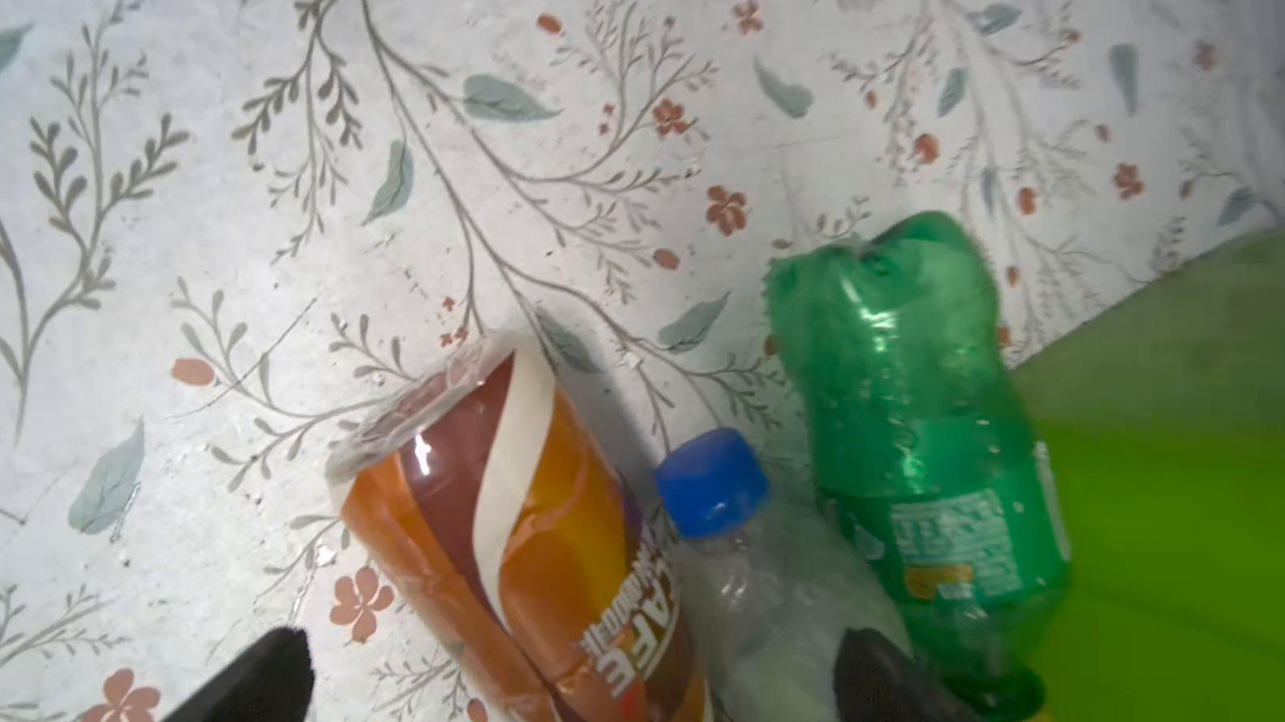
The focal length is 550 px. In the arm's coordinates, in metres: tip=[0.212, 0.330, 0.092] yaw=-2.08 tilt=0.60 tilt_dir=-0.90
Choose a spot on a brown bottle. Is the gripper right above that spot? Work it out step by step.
Brown bottle: pixel (525, 549)
Where the gripper would land: (547, 614)
Gap right in the picture ≈ -0.005 m
Gap up in the picture ≈ 0.013 m
Picture right, in the arm's axes = (cos(yaw), sin(yaw)) = (cos(-2.08), sin(-2.08)) = (-0.487, -0.873)
Picture up, in the arm's axes = (-sin(yaw), cos(yaw)) = (0.873, -0.487)
Move = gap right × picture right + gap up × picture up = -0.005 × (-0.487, -0.873) + 0.013 × (0.873, -0.487) = (0.014, -0.002) m
Goal = tip + move = (0.212, 0.330) + (0.014, -0.002) = (0.226, 0.328) m
Length of the move = √(0.014² + (-0.002)²) = 0.014 m
Lined up (within 0.02 m)? 0.014 < 0.02, so yes
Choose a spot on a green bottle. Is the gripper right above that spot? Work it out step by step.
Green bottle: pixel (924, 445)
Where the gripper would land: (547, 614)
Gap right in the picture ≈ 0.105 m
Gap up in the picture ≈ 0.030 m
Picture right, in the arm's axes = (cos(yaw), sin(yaw)) = (cos(-2.08), sin(-2.08)) = (-0.487, -0.873)
Picture up, in the arm's axes = (-sin(yaw), cos(yaw)) = (0.873, -0.487)
Move = gap right × picture right + gap up × picture up = 0.105 × (-0.487, -0.873) + 0.030 × (0.873, -0.487) = (-0.025, -0.106) m
Goal = tip + move = (0.212, 0.330) + (-0.025, -0.106) = (0.187, 0.224) m
Length of the move = √((-0.025)² + (-0.106)²) = 0.109 m
Lined up (within 0.02 m)? 0.109 ≥ 0.02, so no
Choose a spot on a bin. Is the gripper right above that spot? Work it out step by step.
Bin: pixel (1219, 506)
Where the gripper would land: (547, 614)
Gap right in the picture ≈ 0.160 m
Gap up in the picture ≈ 0.017 m
Picture right, in the arm's axes = (cos(yaw), sin(yaw)) = (cos(-2.08), sin(-2.08)) = (-0.487, -0.873)
Picture up, in the arm's axes = (-sin(yaw), cos(yaw)) = (0.873, -0.487)
Move = gap right × picture right + gap up × picture up = 0.160 × (-0.487, -0.873) + 0.017 × (0.873, -0.487) = (-0.063, -0.148) m
Goal = tip + move = (0.212, 0.330) + (-0.063, -0.148) = (0.149, 0.182) m
Length of the move = √((-0.063)² + (-0.148)²) = 0.161 m
Lined up (within 0.02 m)? 0.161 ≥ 0.02, so no
